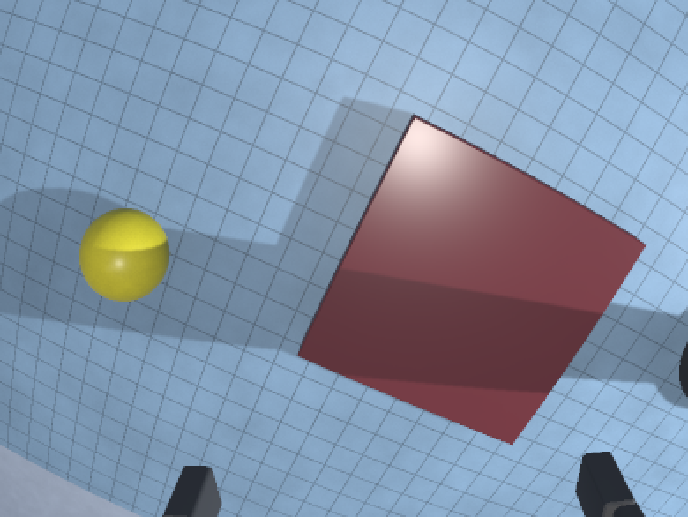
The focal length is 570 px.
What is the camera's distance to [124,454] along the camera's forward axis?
417 millimetres

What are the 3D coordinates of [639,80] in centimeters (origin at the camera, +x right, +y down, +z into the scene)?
(17.3, -11.0, 29.5)

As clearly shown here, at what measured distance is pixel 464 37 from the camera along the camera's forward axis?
0.300m

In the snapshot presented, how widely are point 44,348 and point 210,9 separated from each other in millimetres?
273

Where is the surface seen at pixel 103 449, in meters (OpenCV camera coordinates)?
(-0.200, 0.151, 0.417)

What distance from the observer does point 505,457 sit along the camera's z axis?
0.387 meters

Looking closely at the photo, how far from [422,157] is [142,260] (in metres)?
0.166

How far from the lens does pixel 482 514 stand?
0.406 metres

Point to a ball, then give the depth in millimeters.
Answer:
[124, 254], 303 millimeters

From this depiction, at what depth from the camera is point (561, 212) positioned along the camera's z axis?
0.303 meters

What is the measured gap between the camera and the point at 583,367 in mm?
358

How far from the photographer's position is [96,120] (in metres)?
0.332

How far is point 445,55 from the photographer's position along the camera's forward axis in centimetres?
30.4

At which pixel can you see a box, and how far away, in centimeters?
[466,284], 32.2 centimeters
